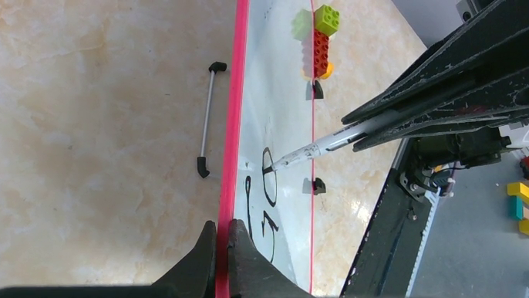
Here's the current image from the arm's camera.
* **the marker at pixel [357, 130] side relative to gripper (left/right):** Right.
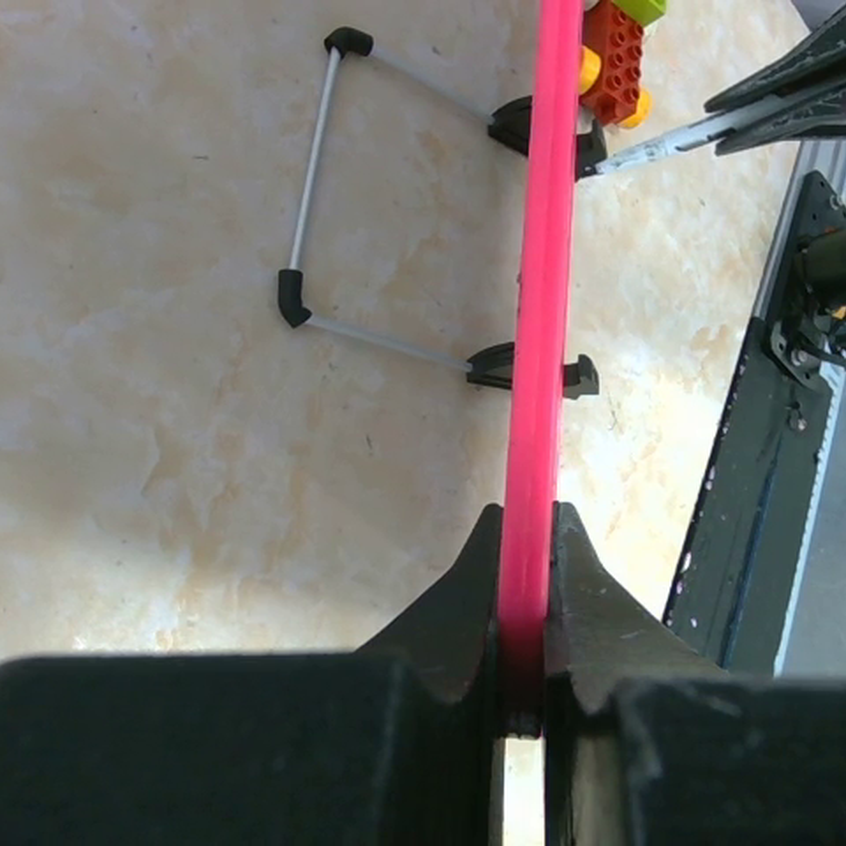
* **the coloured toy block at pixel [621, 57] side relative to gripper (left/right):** Right.
